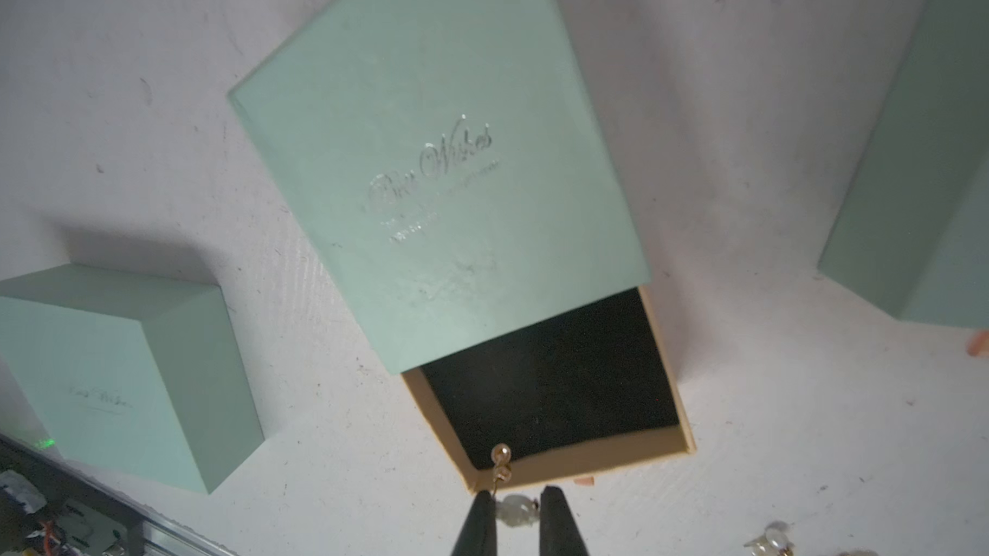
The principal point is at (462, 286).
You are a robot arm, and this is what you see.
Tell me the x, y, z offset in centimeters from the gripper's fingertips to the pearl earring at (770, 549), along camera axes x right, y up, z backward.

(12.5, -5.6, -6.9)

